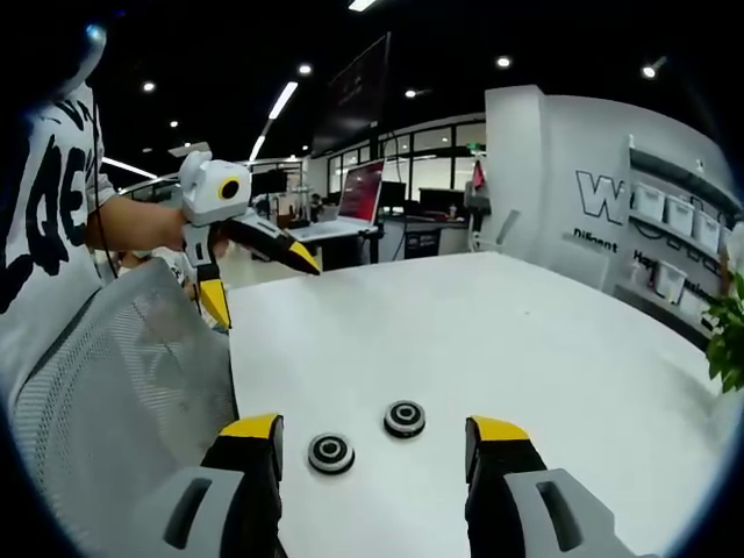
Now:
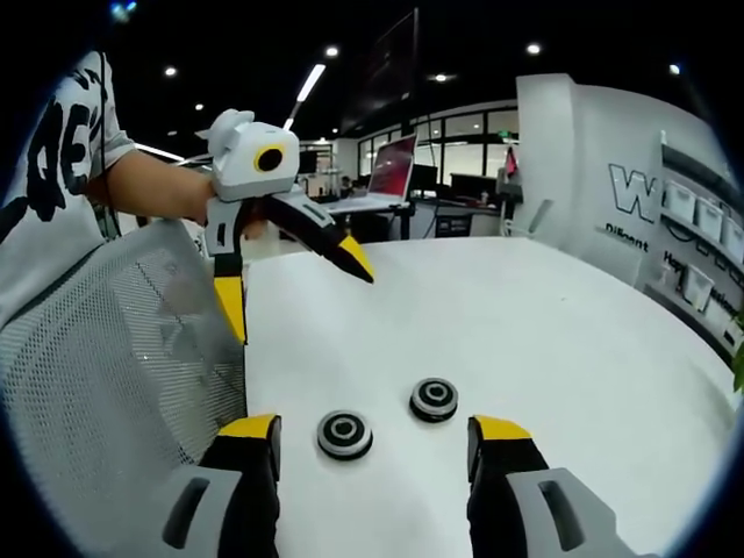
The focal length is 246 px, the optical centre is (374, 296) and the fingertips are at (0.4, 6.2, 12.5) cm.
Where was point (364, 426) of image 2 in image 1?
[346, 445]
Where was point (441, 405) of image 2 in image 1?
[410, 423]
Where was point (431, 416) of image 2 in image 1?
[403, 433]
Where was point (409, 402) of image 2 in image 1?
[383, 423]
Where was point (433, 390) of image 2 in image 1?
[402, 411]
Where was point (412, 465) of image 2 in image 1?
[389, 476]
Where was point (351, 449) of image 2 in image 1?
[337, 465]
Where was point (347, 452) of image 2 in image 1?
[333, 468]
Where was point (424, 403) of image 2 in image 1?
[396, 423]
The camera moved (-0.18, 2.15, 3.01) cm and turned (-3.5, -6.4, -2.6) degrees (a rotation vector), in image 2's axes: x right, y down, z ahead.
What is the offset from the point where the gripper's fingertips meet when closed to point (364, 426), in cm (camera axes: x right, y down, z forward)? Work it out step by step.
Match in image 1: (346, 445)
Lens distortion: too large to triangulate
Estimated depth ≈ 17.3 cm
Right of the camera ≈ -0.8 cm
Down from the camera ≈ 10.1 cm
From the fingertips = (right, down, depth) − fingertips = (-0.8, 10.1, 17.3) − (0.4, 6.2, 12.5) = (-1.2, 3.9, 4.8) cm
Is that point where the fingertips would close? no
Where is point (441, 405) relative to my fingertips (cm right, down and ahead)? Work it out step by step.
Match in image 1: (410, 423)
Lens distortion: small
Corrected for the turn = (410, 423) rotated by (3.5, 6.4, 2.6) degrees = (432, 409)
Disparity in x = 432 − 441 = -9 px, too small to triangulate
Estimated depth ≈ 19.1 cm
Right of the camera ≈ 5.7 cm
Down from the camera ≈ 9.4 cm
From the fingertips = (right, down, depth) − fingertips = (5.7, 9.4, 19.1) − (0.4, 6.2, 12.5) = (5.3, 3.2, 6.6) cm
Is that point where the fingertips would close? no
